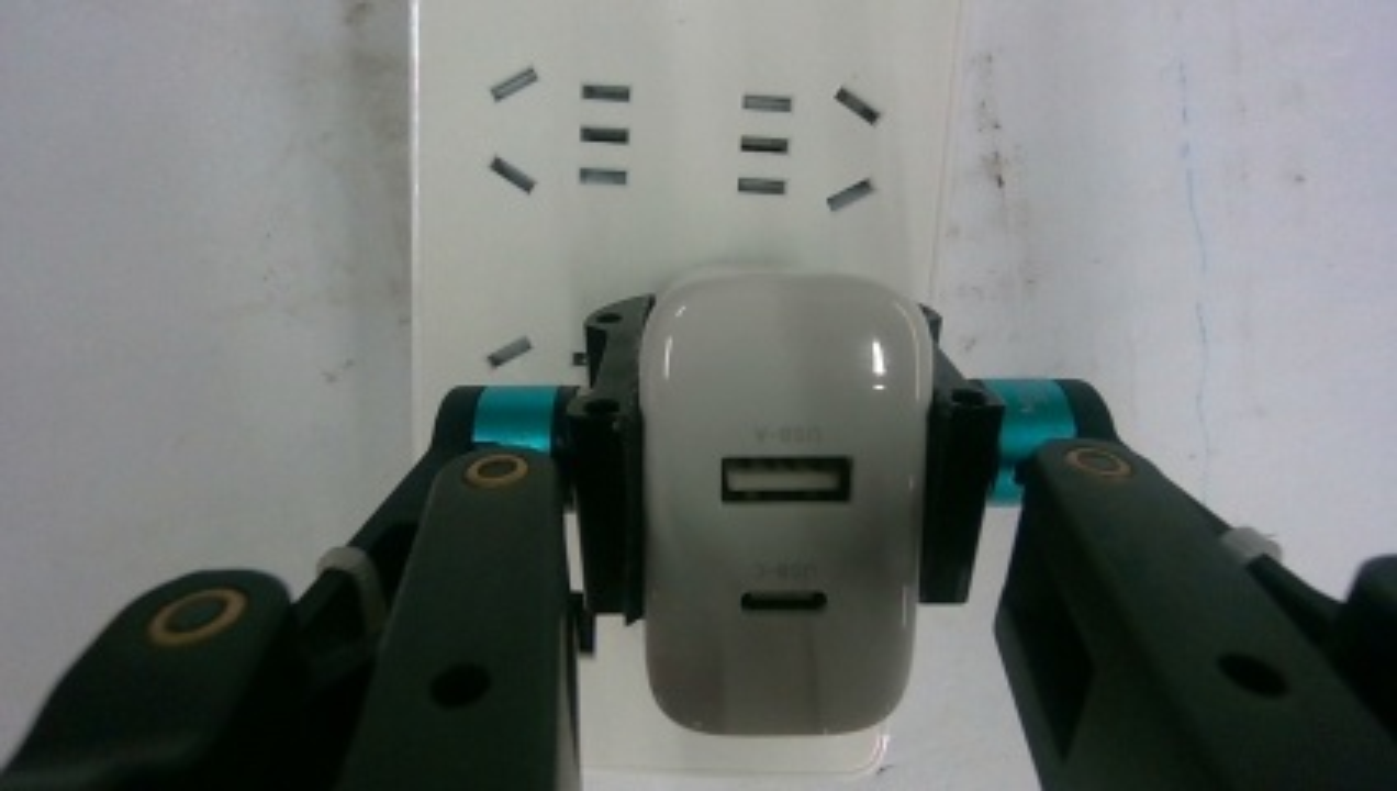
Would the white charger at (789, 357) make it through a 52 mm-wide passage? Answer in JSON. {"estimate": true}
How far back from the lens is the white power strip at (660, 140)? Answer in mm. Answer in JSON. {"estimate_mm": 113}
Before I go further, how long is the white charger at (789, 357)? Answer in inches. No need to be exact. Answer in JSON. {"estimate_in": 2}
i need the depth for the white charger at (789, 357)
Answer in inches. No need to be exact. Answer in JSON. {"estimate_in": 3}
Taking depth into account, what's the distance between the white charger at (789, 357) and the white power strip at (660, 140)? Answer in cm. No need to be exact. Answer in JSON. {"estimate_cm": 6}
